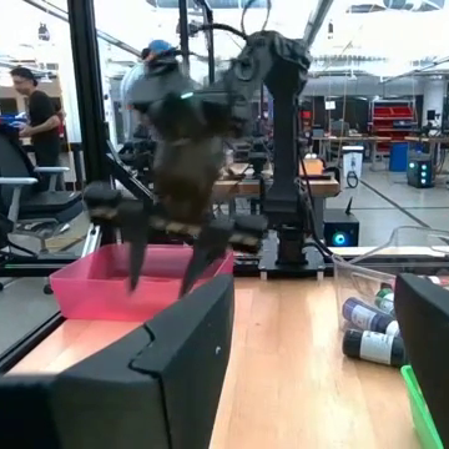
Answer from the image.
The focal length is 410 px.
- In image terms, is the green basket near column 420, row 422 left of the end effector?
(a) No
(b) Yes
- (a) No
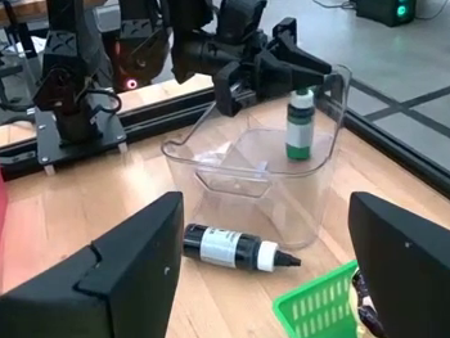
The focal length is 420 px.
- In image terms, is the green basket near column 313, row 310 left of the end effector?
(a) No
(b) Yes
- (a) No
